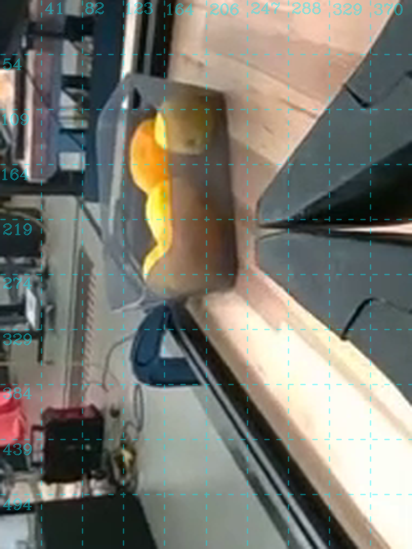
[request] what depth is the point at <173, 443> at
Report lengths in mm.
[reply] Roughly 3436 millimeters.
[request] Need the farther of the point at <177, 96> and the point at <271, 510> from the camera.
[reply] It would be the point at <271, 510>.
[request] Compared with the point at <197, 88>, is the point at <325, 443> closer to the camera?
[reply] yep
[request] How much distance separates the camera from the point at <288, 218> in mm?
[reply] Approximately 92 millimeters.
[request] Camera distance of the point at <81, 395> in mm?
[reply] Somewhere near 5114 millimeters.
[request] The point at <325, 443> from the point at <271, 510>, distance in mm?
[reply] 2140 millimeters
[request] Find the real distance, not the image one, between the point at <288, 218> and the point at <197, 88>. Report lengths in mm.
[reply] ~549 millimeters
